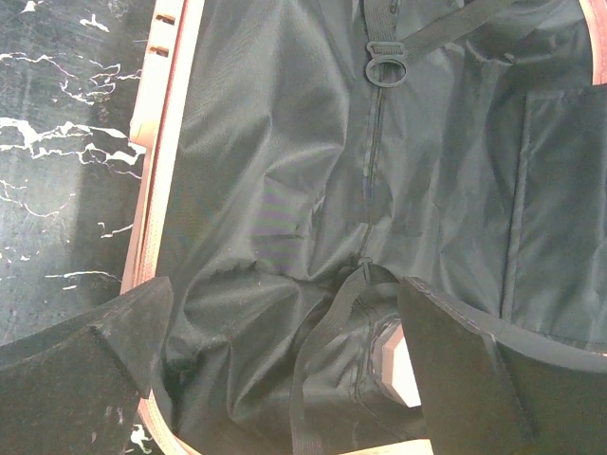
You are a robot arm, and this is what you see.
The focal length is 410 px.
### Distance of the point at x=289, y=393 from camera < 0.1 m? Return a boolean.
False

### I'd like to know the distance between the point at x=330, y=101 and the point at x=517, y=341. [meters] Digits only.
0.241

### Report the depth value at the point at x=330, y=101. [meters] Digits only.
0.296

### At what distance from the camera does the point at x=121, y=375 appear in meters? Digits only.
0.103

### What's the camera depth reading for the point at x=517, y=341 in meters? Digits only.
0.084

